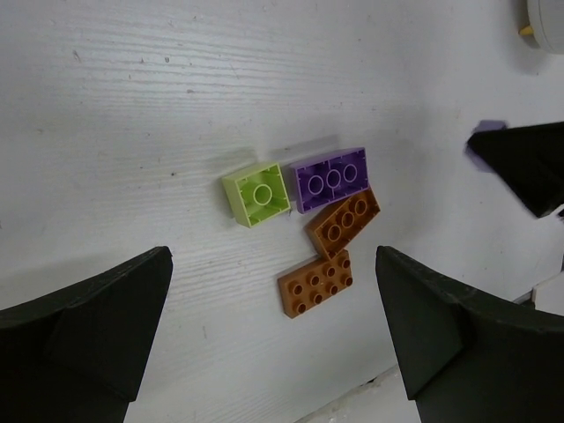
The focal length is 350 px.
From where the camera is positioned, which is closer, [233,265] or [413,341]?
[413,341]

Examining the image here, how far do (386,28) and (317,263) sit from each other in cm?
19.4

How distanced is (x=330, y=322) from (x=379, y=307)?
0.061 metres

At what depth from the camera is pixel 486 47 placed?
0.353m

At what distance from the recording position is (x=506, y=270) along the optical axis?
0.465m

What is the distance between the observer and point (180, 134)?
199mm

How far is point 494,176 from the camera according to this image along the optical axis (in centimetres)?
40.5

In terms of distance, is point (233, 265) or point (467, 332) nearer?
point (467, 332)

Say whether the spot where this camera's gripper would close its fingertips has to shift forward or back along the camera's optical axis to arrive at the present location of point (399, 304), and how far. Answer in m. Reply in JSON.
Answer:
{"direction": "back", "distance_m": 0.031}

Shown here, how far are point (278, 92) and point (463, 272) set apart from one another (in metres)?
0.311

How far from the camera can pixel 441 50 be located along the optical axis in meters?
0.315

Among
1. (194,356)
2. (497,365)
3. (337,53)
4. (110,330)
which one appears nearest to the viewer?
(497,365)

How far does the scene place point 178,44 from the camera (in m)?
0.190

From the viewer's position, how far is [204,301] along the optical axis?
0.736ft

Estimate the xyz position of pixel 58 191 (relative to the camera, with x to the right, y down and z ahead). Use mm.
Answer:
(-113, -12, 171)

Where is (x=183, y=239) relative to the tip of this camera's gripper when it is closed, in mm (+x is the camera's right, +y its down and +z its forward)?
(-56, -2, 61)

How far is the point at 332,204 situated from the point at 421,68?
0.503 feet

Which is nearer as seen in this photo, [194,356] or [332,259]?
[194,356]

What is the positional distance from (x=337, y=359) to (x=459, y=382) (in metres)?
0.246

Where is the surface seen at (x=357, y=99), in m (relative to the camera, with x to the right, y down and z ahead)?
(0.057, -0.092, 0.268)

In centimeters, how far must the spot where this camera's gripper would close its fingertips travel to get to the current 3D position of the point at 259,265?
9.6

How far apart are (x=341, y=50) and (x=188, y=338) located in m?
0.229

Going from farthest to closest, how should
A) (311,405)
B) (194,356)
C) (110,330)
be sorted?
(311,405) > (194,356) > (110,330)

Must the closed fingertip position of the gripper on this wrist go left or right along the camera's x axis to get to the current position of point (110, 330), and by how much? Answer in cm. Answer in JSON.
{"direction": "left", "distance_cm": 4.6}

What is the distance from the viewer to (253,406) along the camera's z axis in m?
0.261

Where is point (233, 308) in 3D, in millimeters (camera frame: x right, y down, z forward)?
(-35, 64, 238)

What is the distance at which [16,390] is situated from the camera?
0.223ft
